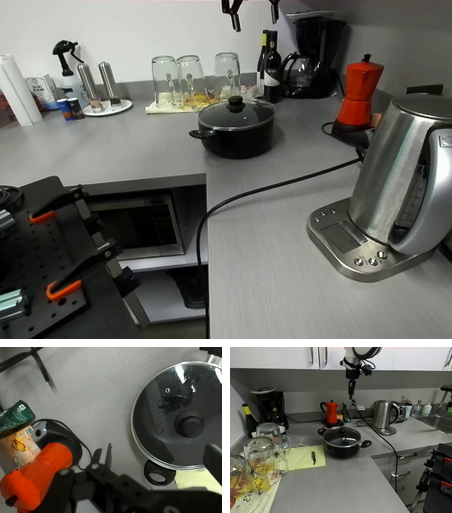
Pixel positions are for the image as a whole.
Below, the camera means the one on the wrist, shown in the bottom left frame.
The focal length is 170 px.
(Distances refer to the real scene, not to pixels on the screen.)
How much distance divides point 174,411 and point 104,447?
11.07 inches

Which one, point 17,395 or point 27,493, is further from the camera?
point 17,395

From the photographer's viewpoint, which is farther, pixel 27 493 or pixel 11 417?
pixel 11 417

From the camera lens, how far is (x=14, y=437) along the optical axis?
1.866 ft

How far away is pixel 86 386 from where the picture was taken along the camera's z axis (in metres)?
0.530

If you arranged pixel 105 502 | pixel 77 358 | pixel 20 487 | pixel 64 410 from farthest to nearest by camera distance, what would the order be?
pixel 64 410, pixel 77 358, pixel 20 487, pixel 105 502

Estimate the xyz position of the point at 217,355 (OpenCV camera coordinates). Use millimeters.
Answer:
(215, -150, 326)

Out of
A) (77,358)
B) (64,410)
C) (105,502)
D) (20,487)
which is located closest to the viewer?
(105,502)

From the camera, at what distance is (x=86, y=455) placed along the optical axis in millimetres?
621

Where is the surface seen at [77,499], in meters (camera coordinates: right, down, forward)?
(-0.022, 0.046, 0.115)

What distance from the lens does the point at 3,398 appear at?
2.030 ft

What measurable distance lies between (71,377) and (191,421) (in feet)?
1.232

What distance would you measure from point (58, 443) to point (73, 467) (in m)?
0.144

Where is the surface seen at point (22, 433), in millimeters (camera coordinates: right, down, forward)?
(-288, 12, 581)

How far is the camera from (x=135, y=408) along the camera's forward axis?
1.308 ft

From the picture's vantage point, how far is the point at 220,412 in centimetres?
36.1

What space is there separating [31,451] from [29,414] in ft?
0.402

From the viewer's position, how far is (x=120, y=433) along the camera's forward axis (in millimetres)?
560

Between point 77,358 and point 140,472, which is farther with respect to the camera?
point 140,472

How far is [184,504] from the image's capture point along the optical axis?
0.083 meters

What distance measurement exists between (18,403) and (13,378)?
3.30 inches

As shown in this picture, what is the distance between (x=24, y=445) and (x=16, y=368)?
9.69 inches

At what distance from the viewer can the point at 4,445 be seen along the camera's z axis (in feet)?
1.908
